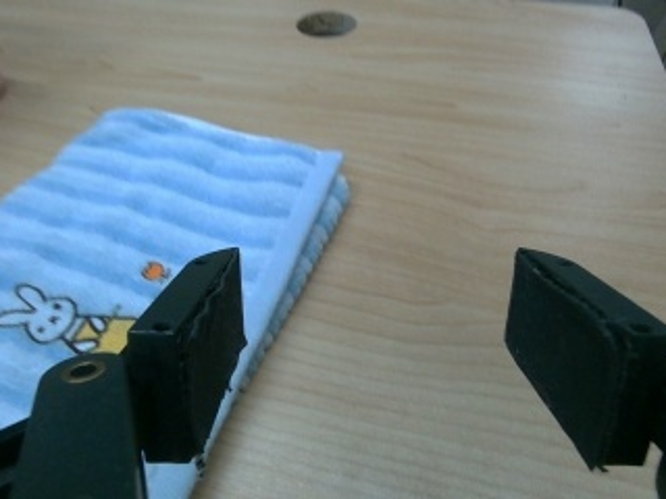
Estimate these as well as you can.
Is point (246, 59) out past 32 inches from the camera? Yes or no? No
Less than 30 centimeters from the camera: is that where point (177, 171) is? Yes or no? Yes
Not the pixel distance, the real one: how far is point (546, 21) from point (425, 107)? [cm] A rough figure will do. Approximately 17 centimeters.
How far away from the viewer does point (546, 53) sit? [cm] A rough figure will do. It's about 33 centimeters away.
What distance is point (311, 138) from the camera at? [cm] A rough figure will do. The depth is 27 centimeters.
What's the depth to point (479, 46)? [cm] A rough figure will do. Roughly 34 centimeters.
